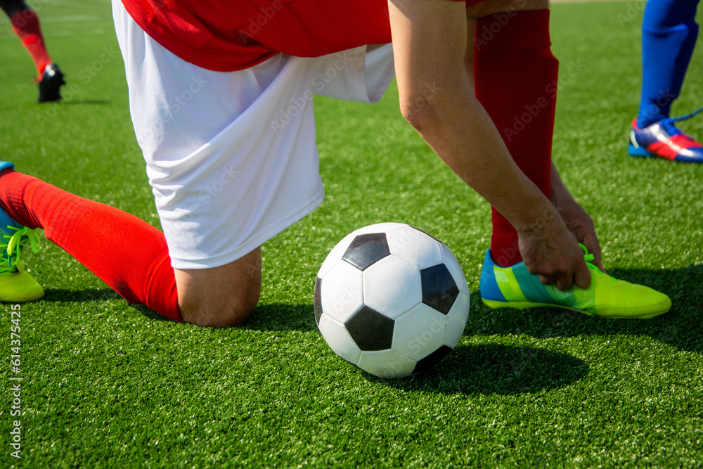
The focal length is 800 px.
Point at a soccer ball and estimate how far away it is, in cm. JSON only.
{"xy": [391, 300], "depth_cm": 107.4}
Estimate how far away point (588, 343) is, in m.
1.179
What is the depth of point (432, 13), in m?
0.930
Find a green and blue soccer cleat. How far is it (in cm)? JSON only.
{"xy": [573, 297], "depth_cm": 122.8}
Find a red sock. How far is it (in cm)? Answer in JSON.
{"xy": [518, 103], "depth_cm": 127.0}
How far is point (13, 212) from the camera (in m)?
1.316
